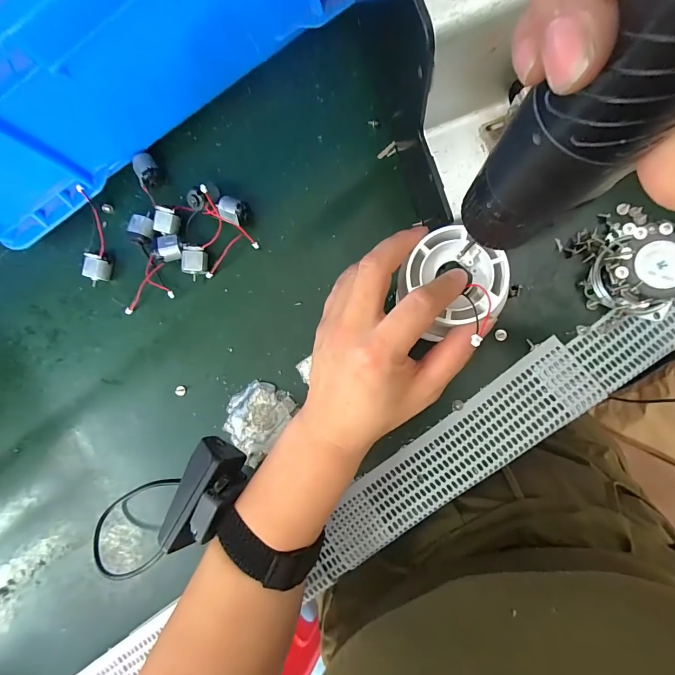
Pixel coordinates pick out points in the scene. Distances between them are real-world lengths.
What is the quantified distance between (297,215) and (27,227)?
22.0cm

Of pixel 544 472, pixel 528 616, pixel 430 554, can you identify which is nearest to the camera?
pixel 528 616

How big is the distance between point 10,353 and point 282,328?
0.246m

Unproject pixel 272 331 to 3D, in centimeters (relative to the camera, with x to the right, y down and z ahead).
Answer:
(-5.4, -0.5, 30.6)

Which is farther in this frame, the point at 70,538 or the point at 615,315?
the point at 70,538

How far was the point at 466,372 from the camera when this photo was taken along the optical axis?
0.279 meters

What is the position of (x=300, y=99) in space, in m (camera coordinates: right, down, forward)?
(-0.030, -0.194, 0.303)

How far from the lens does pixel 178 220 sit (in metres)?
0.302

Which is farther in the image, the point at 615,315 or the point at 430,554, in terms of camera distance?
the point at 430,554

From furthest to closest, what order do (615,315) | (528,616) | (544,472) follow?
(544,472) → (615,315) → (528,616)

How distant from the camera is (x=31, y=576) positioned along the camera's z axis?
0.331m

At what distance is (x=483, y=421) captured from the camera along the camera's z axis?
0.276 metres

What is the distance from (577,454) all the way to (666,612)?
0.784ft

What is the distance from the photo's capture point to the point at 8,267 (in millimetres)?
325

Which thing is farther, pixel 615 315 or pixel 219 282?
pixel 219 282

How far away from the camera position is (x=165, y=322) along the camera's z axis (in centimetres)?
31.8

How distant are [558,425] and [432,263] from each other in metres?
0.157

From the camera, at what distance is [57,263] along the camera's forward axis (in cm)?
32.5

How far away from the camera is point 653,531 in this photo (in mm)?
291

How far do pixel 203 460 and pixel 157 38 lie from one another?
0.912 feet

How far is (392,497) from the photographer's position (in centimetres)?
28.3

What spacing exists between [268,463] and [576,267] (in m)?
0.258

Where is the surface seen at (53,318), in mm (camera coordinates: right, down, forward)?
(-251, -17, 329)
